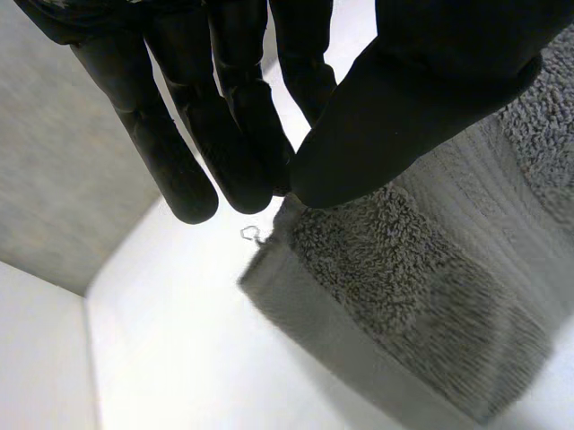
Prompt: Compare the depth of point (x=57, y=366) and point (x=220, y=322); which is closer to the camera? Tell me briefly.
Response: Looking at point (x=57, y=366) and point (x=220, y=322), the camera sits closer to point (x=220, y=322).

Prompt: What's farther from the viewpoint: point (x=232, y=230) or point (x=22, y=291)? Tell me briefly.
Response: From the camera's viewpoint, the farther of point (x=232, y=230) and point (x=22, y=291) is point (x=22, y=291).

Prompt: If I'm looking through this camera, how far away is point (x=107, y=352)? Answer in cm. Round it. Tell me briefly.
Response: From the viewpoint of this photo, point (x=107, y=352) is 48 cm away.

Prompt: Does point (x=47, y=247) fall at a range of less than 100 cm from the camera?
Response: Yes

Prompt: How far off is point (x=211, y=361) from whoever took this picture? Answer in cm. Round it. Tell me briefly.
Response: The camera is separated from point (x=211, y=361) by 34 cm.

